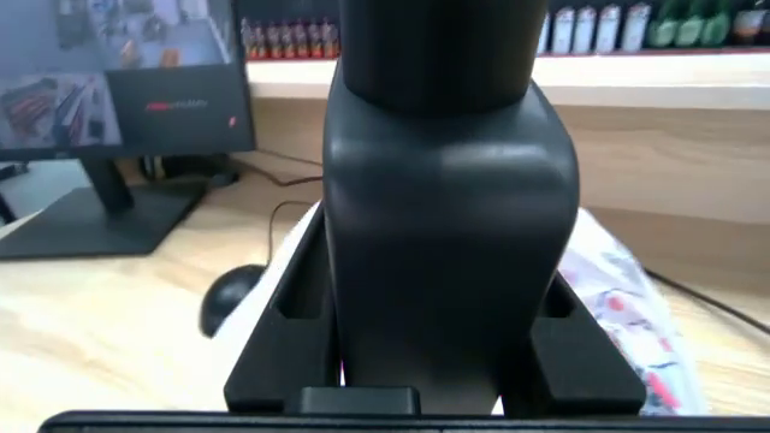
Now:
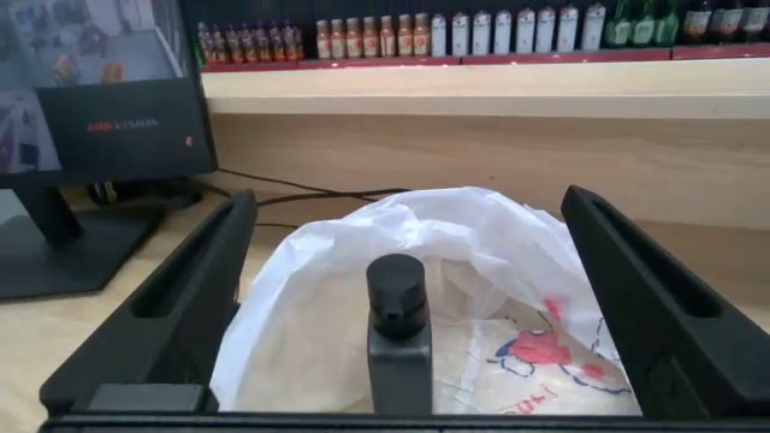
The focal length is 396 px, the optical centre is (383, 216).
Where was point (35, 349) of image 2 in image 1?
[96, 298]
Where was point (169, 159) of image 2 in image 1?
[214, 137]
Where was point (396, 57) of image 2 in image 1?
hidden
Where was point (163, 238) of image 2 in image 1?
[204, 211]
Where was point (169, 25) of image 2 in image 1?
[220, 16]
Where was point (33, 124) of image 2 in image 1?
[101, 102]
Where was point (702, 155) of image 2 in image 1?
[724, 149]
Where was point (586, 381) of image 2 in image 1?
hidden
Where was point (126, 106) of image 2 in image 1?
[180, 88]
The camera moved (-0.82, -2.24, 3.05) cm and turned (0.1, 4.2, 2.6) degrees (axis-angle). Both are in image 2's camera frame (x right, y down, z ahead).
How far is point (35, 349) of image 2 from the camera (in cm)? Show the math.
Same point in image 1: (96, 298)
Lens distortion: small
With the camera's turn undone = (96, 298) rotated by (-0.1, -4.2, -2.6) degrees = (53, 318)
Shift in y = 318 - 349 = -31 px
Pixels from centre = 318 - 216 = 102 px
Depth = (focal length * move down - pixels from centre * move ahead) / shift = (396 * (-2.24) - 102 * 3.05) / (-31) = (-887.04 - 311.1) / (-31) = -1198.14 / (-31) = 38.6 cm
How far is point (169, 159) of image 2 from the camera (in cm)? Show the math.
Same point in image 1: (214, 137)
Lens distortion: small
With the camera's turn undone = (214, 137) rotated by (-0.1, -4.2, -2.6) degrees = (175, 144)
Shift in y = 144 - 159 = -15 px
Pixels from centre = 144 - 216 = -72 px
Depth = (focal length * move down - pixels from centre * move ahead) / shift = (396 * (-2.24) - (-72) * 3.05) / (-15) = (-887.04 - (-219.6)) / (-15) = -667.44 / (-15) = 44.5 cm
